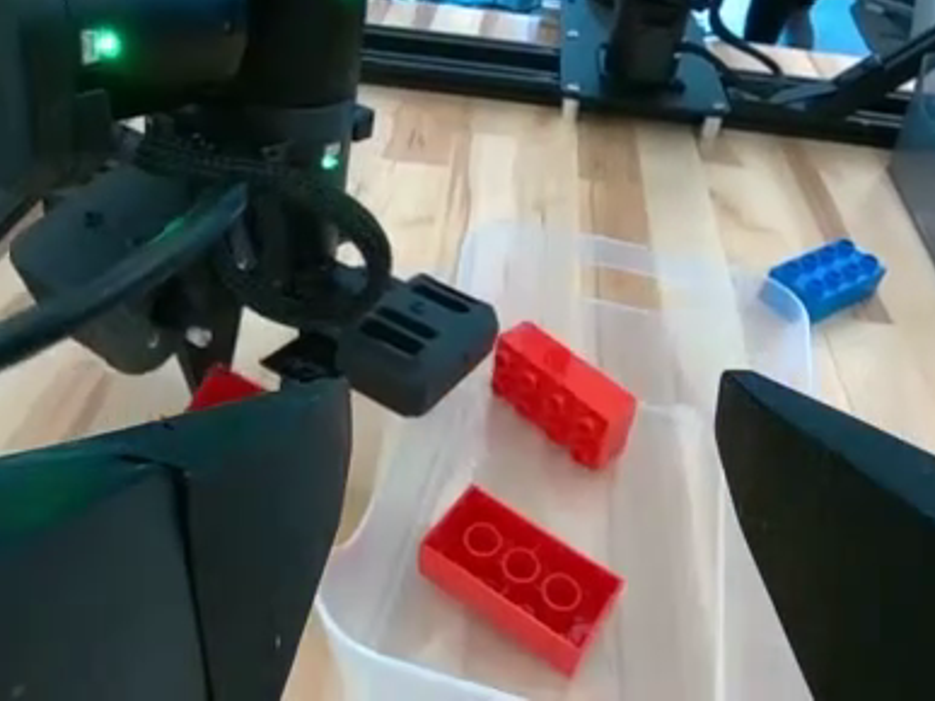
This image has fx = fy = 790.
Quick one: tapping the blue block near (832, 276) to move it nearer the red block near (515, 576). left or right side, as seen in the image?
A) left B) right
B)
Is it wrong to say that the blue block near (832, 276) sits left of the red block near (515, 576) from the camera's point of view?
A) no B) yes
B)
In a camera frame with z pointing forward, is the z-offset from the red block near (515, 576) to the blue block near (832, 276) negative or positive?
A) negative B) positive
B)
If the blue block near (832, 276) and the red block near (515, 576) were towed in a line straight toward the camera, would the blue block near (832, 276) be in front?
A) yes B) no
B)
